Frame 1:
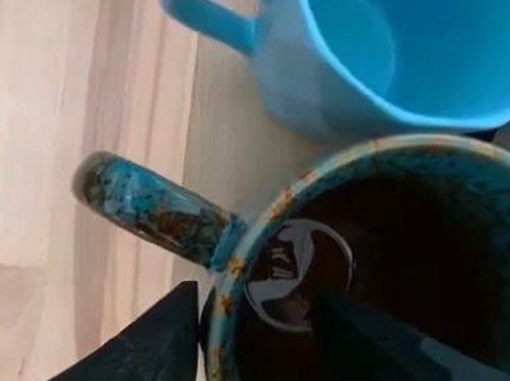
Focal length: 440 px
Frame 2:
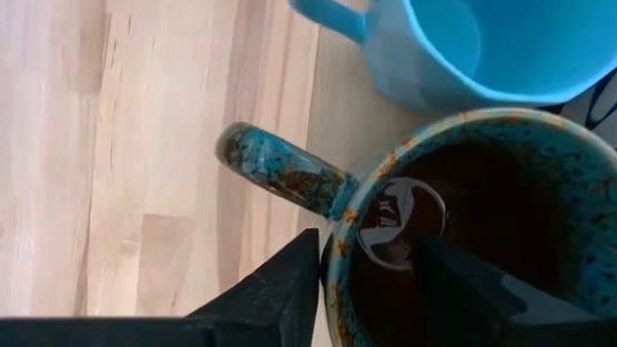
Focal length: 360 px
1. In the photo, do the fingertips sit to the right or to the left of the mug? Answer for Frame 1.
left
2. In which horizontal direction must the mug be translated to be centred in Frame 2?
left
